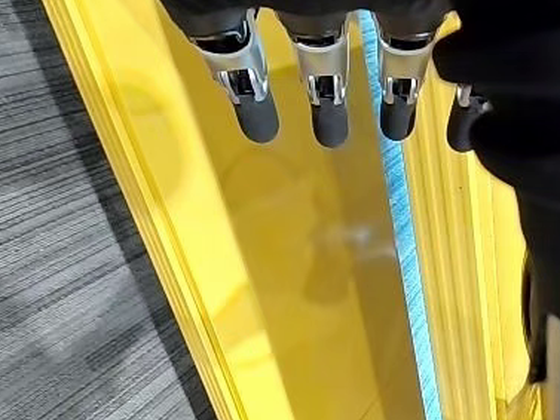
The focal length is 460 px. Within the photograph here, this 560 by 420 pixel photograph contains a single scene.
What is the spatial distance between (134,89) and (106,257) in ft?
0.87

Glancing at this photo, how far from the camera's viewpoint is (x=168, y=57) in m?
0.50

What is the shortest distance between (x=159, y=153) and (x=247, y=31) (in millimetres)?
388

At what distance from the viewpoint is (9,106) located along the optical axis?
1.908 feet

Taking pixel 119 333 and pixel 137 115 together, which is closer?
pixel 137 115

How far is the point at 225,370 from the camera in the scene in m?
0.57

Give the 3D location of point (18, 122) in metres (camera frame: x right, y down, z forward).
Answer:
(-0.289, -0.097, 0.587)

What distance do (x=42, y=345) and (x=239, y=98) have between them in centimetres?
56.0

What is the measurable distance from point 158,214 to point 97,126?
0.10 meters

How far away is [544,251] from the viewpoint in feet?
0.20

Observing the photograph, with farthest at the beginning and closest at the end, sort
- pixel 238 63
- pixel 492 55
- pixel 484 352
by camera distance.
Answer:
1. pixel 484 352
2. pixel 238 63
3. pixel 492 55

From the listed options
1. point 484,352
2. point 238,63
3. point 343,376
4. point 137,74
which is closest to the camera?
point 238,63

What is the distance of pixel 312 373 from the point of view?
26.51 inches

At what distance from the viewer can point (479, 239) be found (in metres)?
0.25

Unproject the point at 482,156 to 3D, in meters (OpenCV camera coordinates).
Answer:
(0.029, -0.008, 0.065)

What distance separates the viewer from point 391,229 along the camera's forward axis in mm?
809

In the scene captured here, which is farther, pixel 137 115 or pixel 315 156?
pixel 315 156

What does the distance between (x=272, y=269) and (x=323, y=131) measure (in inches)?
17.45

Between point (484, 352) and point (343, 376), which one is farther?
point (343, 376)

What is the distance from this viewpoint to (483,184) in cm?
25.0

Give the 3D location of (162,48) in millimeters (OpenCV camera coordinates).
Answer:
(-112, -159, 496)

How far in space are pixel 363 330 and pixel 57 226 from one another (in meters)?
0.47

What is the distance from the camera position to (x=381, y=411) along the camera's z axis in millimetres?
810
